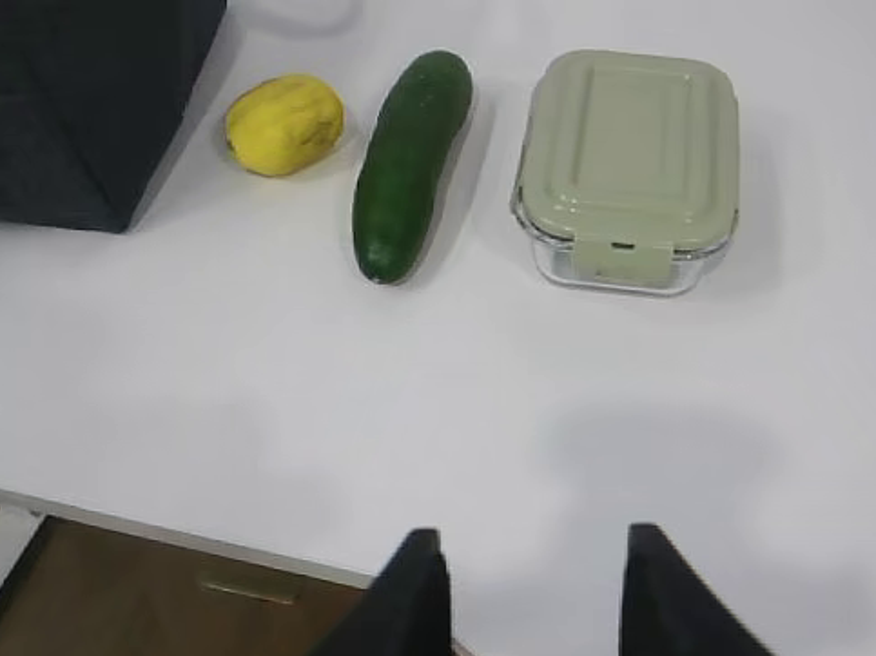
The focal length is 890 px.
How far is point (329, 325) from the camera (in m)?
0.427
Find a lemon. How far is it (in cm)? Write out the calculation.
Position in the image: (285, 124)
Opposite edges: (227, 145), (344, 106)
Span in pixels = √((344 - 227)² + (145 - 106)²) = 123 px
True span ≈ 6.5 cm
Depth = focal length × true span / span in pixels = 890 × 6.5 / 123 = 47.0 cm
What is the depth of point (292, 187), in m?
0.480
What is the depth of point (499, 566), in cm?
36.0
